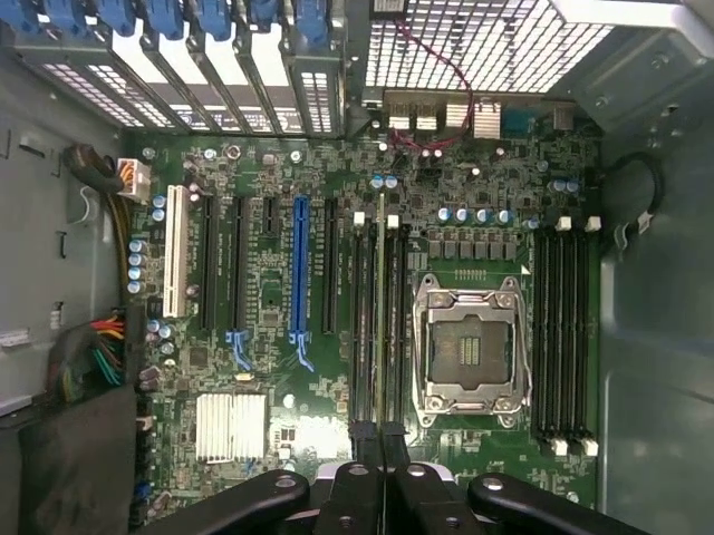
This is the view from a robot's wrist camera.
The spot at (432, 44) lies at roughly 215 millimetres from the camera.
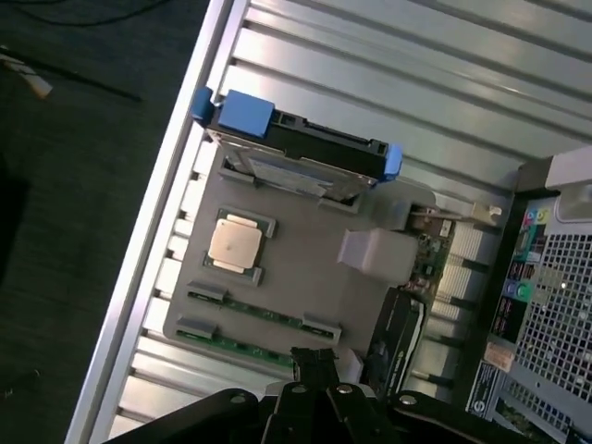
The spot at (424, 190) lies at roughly 354 millimetres from the camera.
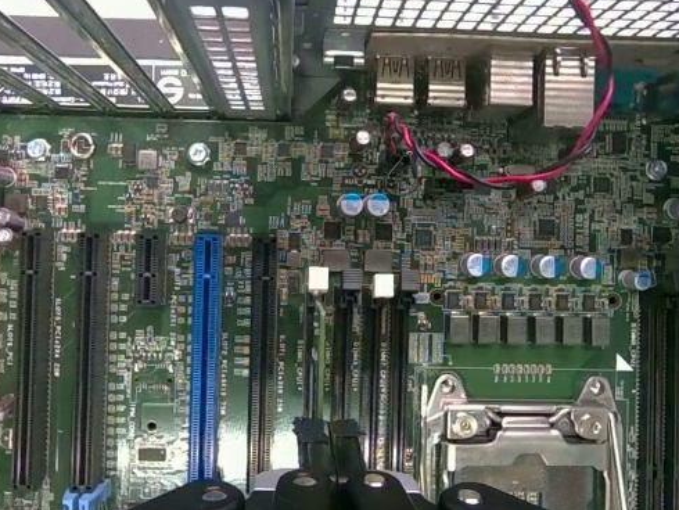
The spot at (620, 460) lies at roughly 209 millimetres from the camera.
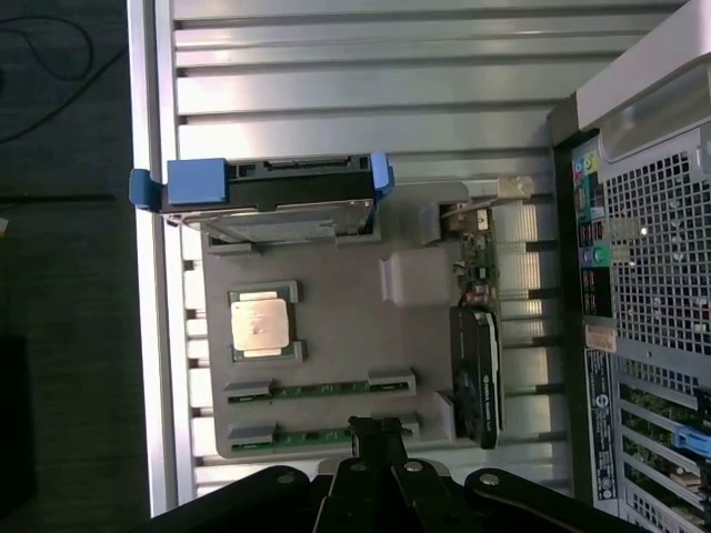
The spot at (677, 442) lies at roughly 241 millimetres from the camera.
